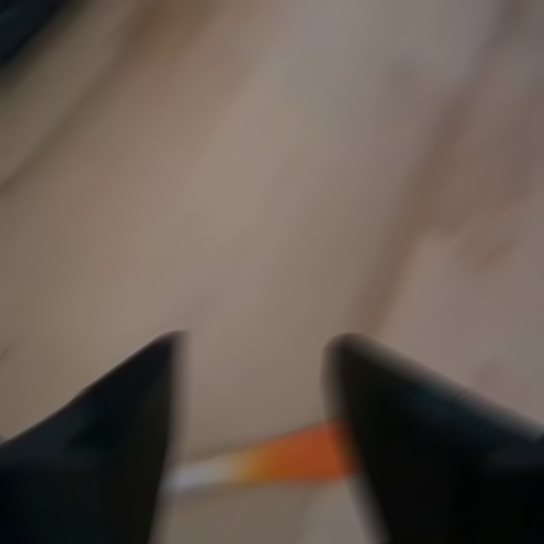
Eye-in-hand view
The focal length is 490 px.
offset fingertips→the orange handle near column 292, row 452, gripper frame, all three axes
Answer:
1.5 centimeters right, 5.5 centimeters down, 3.7 centimeters forward
